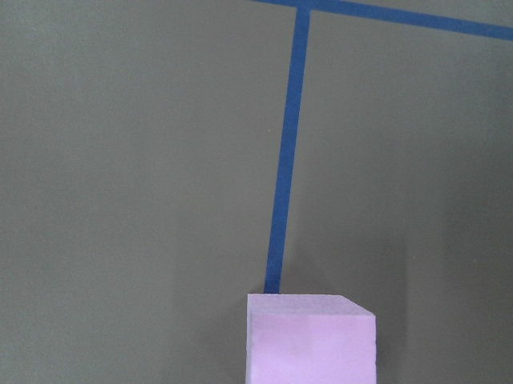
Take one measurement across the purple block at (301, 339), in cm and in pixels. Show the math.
Actual size ≈ 6.0 cm
Edges: (247, 339), (375, 339)
Size in the image = 375 - 247 = 128 px
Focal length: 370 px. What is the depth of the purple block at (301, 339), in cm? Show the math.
Depth = focal length * actual size / size in the image = 370 * 6.0 / 128 = 17.3 cm
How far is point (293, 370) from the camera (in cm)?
17.0
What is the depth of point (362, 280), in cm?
24.3
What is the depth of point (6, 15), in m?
0.24
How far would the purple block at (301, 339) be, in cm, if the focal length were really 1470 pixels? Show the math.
Depth = focal length * actual size / size in the image = 1470 * 6.0 / 128 = 68.9 cm
